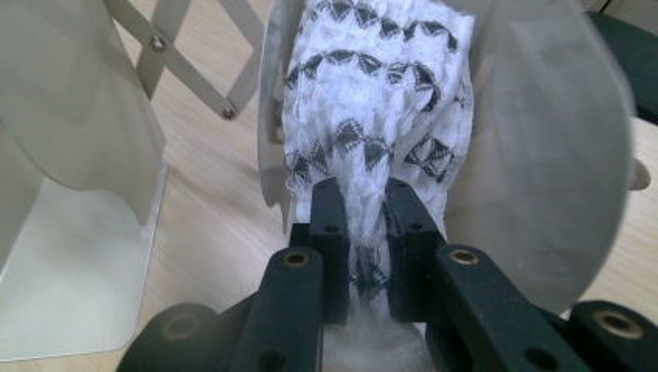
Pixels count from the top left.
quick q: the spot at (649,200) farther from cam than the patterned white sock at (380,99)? Yes.
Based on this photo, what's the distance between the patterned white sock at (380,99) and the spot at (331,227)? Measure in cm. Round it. I'd say 4 centimetres.
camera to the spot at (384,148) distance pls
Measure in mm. Estimated at 92 millimetres.
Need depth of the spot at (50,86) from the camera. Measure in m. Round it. Depth: 0.13 metres.
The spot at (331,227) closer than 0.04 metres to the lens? No.
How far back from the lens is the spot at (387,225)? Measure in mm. 87 millimetres or so.
